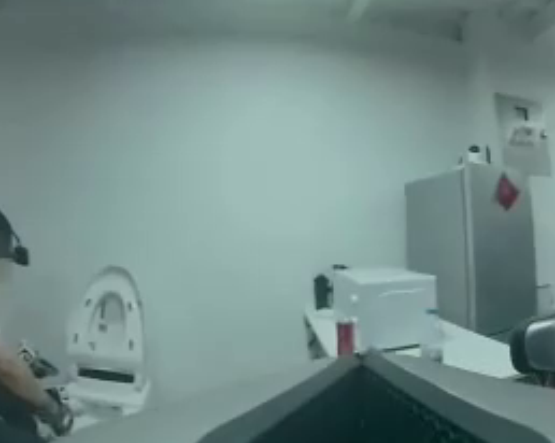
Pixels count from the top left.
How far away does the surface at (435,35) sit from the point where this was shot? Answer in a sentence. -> Judging by eye, the surface at (435,35) is 2.09m from the camera.
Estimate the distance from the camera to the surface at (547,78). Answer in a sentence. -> Along the camera's viewing axis, the surface at (547,78) is 1.93m out.
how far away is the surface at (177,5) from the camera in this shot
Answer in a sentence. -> From the viewpoint of this photo, the surface at (177,5) is 2.00m away.
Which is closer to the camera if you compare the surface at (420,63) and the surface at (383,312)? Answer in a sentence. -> Of the surface at (383,312) and the surface at (420,63), the one nearer the lens is the surface at (383,312).
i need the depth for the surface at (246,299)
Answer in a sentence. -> The range from the camera to the surface at (246,299) is 1.90m.
